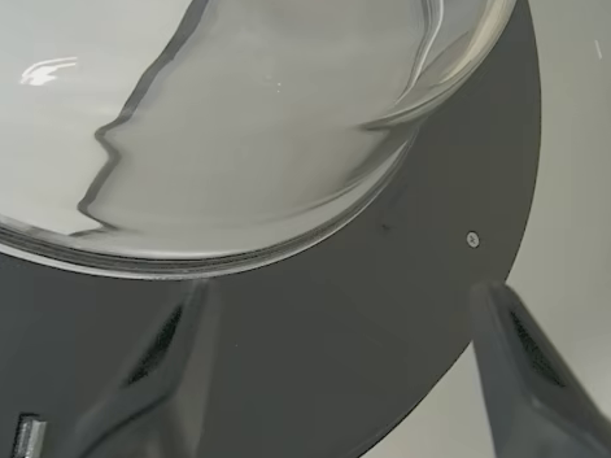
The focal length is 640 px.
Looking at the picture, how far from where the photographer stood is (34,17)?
19.0 cm

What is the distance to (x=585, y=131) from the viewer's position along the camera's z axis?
640 mm

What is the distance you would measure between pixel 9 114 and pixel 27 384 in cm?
8.0

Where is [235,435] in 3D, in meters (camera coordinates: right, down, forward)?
(-0.025, 0.075, 0.236)

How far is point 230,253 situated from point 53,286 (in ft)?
0.204

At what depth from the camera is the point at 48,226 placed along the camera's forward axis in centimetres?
20.0

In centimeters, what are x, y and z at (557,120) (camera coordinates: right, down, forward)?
(27.1, -11.7, 67.0)

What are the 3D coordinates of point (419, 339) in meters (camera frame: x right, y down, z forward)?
(0.052, 0.050, 0.291)

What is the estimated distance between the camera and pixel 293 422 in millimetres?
251

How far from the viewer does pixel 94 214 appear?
0.206 metres

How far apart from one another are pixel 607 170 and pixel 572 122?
79 mm

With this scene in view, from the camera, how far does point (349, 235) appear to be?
0.892 ft

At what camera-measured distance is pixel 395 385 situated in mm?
281

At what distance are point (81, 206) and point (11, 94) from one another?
0.130 feet

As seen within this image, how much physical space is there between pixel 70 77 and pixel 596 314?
519mm

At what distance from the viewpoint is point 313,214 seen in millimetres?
254

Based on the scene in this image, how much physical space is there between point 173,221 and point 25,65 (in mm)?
67

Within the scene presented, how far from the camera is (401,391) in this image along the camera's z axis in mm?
283
